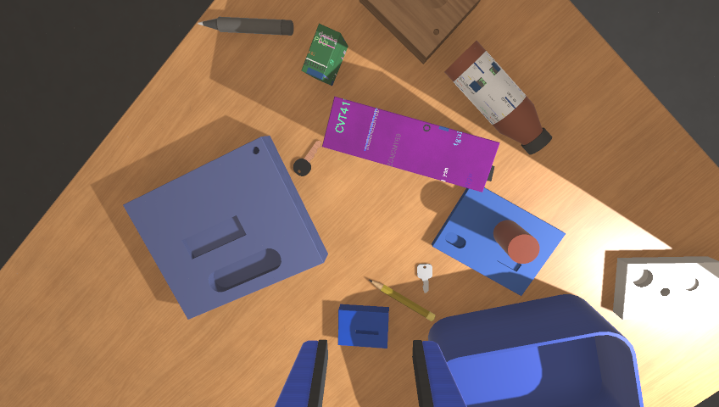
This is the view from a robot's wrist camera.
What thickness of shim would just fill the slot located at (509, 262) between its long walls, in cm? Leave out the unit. 1.1
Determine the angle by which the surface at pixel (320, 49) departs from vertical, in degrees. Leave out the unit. 90
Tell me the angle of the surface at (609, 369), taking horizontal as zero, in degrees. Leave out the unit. 90
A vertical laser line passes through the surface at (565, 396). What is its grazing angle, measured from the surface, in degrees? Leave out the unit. 90
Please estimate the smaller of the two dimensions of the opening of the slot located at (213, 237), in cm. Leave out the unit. 2.7
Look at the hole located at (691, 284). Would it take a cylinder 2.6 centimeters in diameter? nope
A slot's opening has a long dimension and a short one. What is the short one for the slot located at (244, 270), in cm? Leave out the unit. 2.9
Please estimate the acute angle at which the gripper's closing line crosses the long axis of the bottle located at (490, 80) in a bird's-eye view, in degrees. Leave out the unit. 46
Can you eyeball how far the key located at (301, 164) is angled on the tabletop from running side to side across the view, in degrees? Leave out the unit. 44
